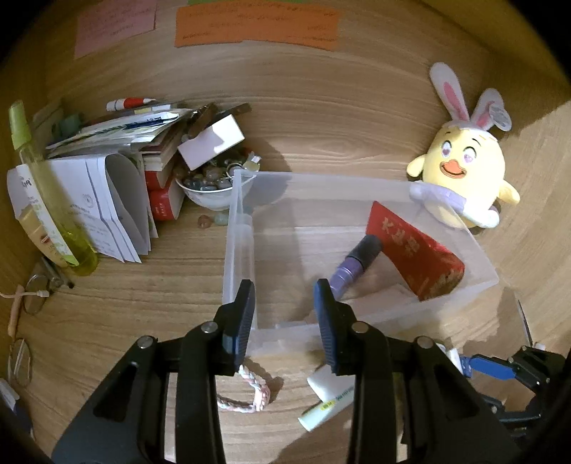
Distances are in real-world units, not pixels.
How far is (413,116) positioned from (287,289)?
0.342m

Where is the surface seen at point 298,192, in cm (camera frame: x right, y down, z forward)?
(1.4, -4.1, 23.6)

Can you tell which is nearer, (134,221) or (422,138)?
(134,221)

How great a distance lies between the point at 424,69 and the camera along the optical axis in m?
0.227

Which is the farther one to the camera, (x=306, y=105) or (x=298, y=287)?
(x=306, y=105)

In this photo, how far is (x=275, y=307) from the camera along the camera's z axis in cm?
19.5

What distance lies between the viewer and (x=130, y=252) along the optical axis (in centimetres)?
19.4

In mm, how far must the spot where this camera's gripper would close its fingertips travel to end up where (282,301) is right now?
78

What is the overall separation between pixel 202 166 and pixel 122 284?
165 mm

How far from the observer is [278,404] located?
5.23 inches

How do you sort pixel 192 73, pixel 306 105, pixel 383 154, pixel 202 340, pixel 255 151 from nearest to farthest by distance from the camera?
pixel 202 340 < pixel 192 73 < pixel 306 105 < pixel 255 151 < pixel 383 154

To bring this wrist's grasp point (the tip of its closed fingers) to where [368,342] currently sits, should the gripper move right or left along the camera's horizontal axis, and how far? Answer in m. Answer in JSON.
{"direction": "right", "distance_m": 0.029}

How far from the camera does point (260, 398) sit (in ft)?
0.426

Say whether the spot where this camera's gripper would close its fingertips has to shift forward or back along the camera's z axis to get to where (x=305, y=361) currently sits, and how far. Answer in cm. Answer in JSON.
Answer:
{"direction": "forward", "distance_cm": 3.1}

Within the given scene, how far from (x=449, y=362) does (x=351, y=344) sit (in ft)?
0.128

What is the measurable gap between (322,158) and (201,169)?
0.626ft

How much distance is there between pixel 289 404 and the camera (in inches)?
5.24

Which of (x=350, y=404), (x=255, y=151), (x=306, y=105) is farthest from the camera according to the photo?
(x=255, y=151)

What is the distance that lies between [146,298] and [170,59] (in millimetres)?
291

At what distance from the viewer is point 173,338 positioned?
0.161 m

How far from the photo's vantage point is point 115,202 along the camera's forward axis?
150 mm

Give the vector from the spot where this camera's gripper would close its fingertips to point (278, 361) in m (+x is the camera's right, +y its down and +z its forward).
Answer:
(-0.005, 0.074, 0.029)

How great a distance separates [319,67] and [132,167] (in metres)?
0.259

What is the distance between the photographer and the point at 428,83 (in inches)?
9.59

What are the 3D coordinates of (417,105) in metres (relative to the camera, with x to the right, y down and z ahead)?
(0.222, -0.210, 0.275)

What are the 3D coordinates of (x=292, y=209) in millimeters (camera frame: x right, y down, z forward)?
(8, -24, 252)

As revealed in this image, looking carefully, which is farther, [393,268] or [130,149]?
[393,268]
